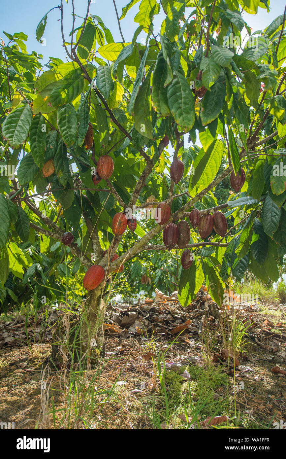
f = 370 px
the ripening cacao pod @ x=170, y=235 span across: 9 cm.
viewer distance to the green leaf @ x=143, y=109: 153 cm.
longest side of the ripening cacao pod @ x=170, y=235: 16 cm.
